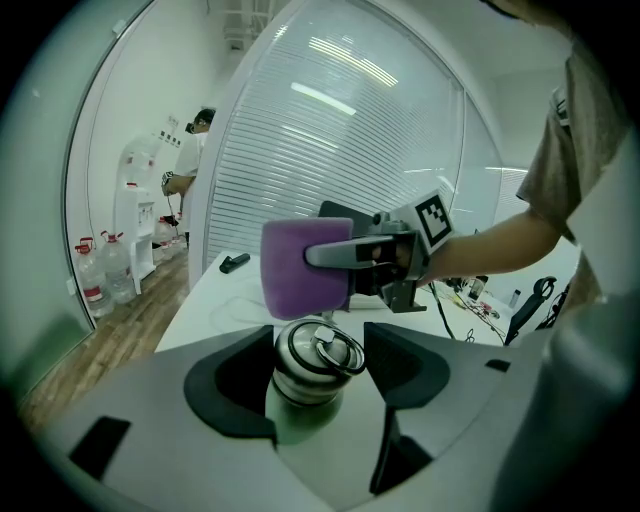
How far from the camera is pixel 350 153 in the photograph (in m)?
0.532

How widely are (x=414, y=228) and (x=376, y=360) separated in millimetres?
144

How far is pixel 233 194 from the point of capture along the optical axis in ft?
1.499

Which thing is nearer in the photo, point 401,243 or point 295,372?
point 295,372

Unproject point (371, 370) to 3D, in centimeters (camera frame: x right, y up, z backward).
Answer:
(3.2, -7.3, -7.7)

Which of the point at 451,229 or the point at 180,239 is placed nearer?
the point at 451,229

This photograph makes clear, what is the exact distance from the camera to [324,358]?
0.073 meters

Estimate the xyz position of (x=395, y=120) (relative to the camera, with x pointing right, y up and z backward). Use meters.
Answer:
(0.359, 0.629, -0.528)

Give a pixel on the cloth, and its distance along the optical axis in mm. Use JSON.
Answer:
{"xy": [303, 267], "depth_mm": 177}

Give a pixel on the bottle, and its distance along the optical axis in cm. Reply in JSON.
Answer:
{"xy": [306, 365], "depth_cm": 7.1}

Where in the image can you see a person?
(190, 152)

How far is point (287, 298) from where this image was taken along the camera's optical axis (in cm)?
18.1

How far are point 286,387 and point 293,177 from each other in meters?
0.562

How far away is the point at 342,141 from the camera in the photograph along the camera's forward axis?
0.506 m

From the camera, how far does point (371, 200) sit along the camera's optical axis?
627 mm

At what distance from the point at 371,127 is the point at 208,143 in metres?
0.623

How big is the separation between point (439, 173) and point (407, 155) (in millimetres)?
306

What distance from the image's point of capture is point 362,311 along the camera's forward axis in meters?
0.375

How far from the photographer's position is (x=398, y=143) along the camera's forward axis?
1.878ft

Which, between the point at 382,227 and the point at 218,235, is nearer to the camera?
the point at 382,227
